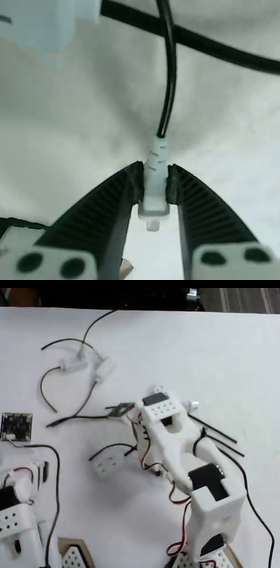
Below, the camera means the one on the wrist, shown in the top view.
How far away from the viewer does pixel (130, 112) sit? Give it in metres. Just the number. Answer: 0.115
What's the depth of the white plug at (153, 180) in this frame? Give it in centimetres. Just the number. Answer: 12.1
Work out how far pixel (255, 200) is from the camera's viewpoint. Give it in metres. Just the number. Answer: 0.136
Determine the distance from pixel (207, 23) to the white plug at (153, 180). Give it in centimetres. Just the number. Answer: 7.0
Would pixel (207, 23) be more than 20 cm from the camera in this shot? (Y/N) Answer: N
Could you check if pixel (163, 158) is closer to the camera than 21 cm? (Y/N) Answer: Y
